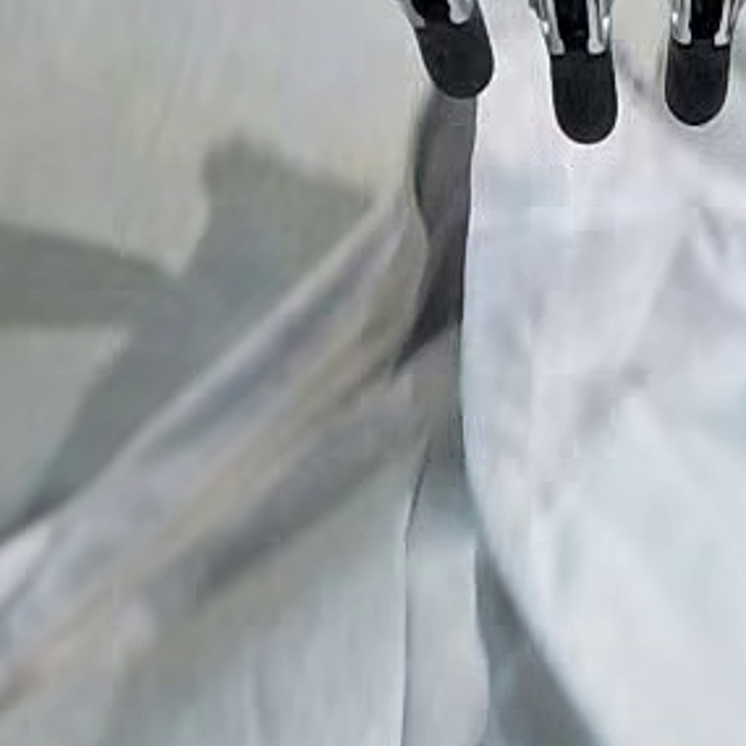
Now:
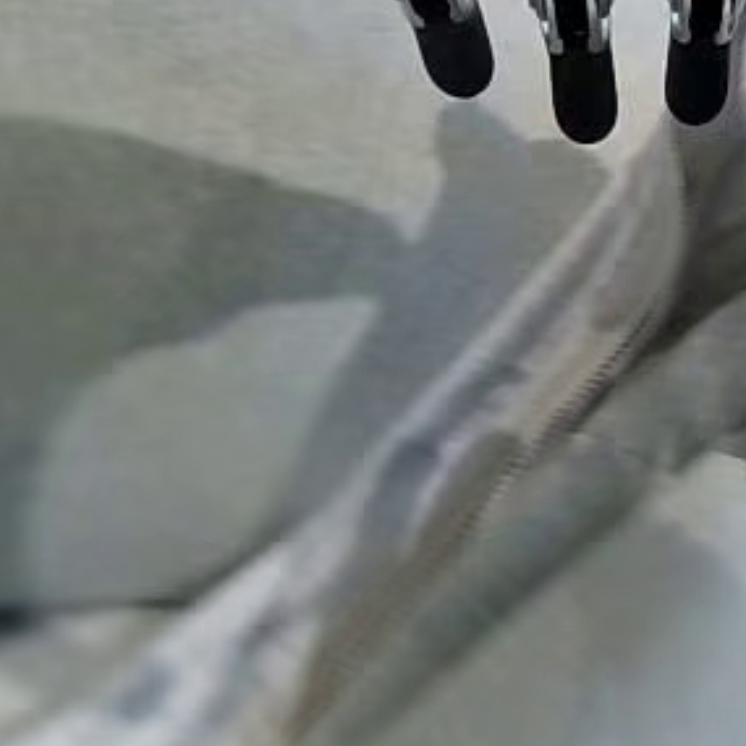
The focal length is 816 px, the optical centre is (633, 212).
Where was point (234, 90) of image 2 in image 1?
out of view
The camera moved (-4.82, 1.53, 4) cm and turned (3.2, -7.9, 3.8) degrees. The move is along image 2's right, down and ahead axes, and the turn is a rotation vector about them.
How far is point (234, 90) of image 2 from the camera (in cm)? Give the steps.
In image 1: out of view, so can't triangulate
Depth by eye: about 18.2 cm
